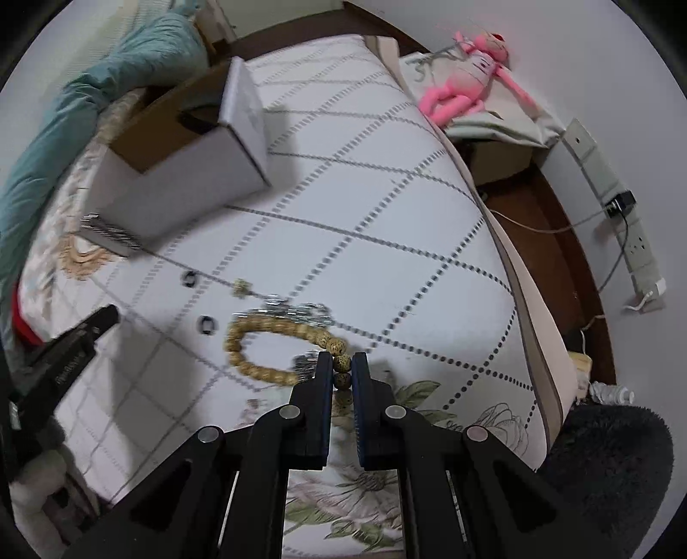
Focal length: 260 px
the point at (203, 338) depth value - 16.8 centimeters.
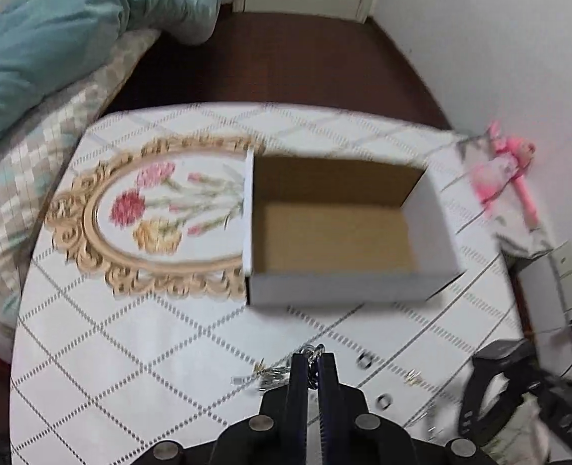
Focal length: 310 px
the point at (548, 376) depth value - 12.6 centimeters.
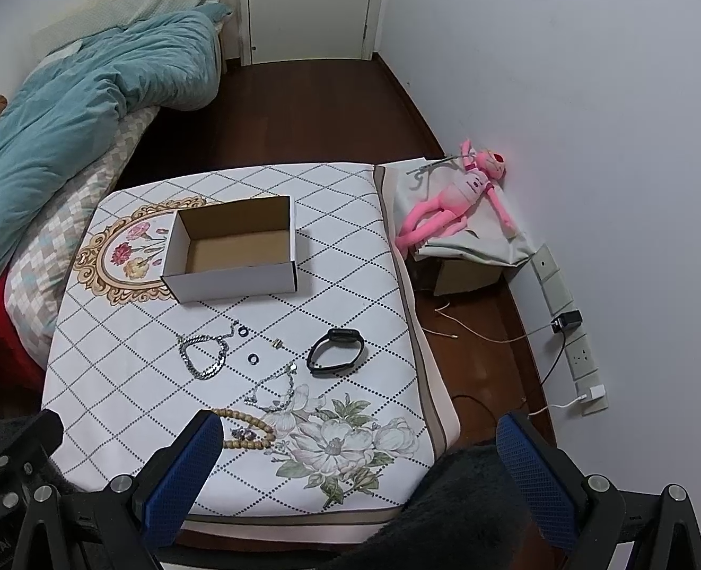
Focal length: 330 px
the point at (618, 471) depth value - 45.6 centimeters.
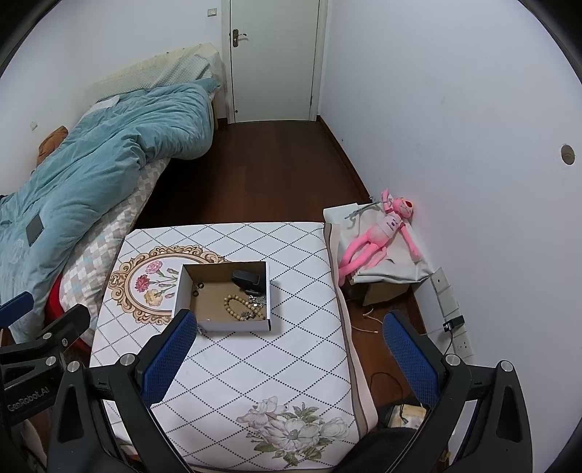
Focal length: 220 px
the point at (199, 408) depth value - 31.0 centimeters.
